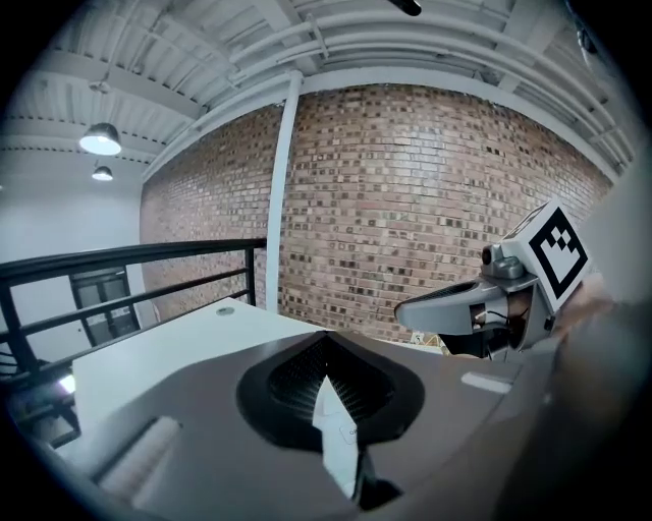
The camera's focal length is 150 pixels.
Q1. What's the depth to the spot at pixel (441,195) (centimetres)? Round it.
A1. 83 centimetres

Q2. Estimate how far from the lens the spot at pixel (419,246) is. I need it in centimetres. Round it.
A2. 92 centimetres

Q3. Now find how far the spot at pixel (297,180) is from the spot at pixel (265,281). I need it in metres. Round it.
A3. 0.91 metres

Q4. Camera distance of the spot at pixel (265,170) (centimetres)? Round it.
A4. 120 centimetres

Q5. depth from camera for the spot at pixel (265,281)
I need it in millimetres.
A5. 1328 millimetres

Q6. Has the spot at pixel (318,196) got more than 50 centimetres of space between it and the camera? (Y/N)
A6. Y

